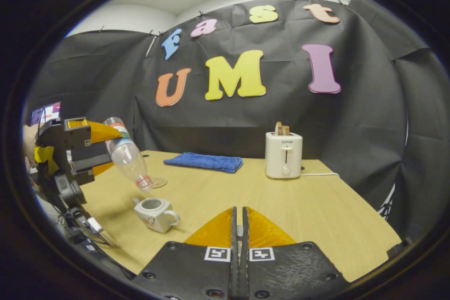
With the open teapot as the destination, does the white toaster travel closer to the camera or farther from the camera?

Closer.

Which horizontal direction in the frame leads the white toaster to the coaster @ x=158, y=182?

Left.

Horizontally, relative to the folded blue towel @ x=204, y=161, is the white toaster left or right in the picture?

Right.

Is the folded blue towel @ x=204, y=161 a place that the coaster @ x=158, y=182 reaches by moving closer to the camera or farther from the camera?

Farther.

